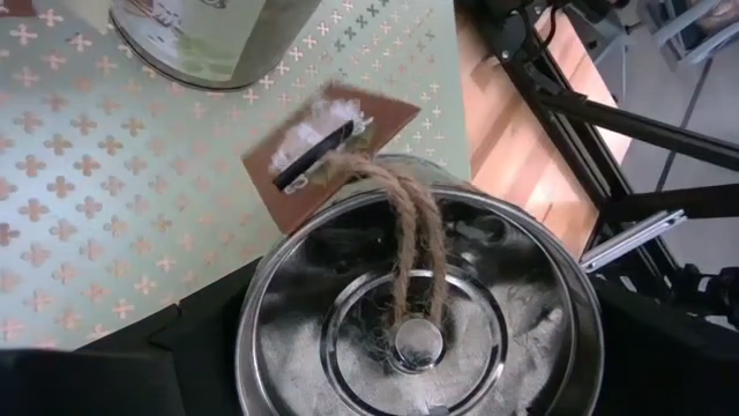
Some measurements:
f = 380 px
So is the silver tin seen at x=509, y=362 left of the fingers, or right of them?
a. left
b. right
b
